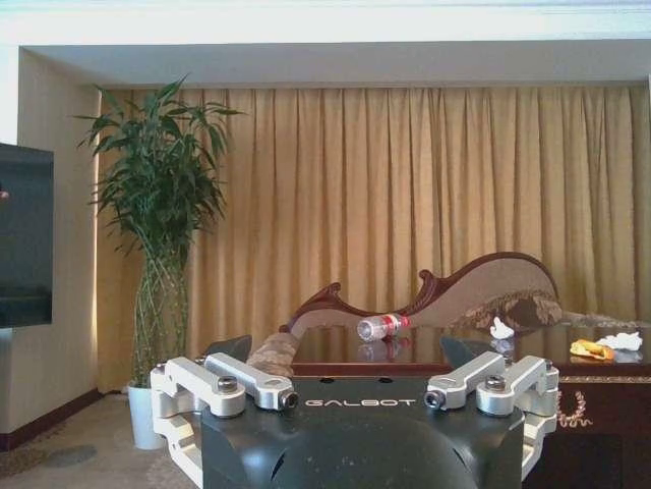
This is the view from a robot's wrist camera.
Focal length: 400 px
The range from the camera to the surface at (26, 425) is 7.5 ft.
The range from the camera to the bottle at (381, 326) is 3.6 ft.
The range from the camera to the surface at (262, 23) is 7.3 ft.
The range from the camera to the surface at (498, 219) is 10.0 ft.
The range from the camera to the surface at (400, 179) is 9.8 ft.
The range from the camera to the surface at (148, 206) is 7.3 ft.
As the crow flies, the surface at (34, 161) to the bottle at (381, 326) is 7.0 ft.
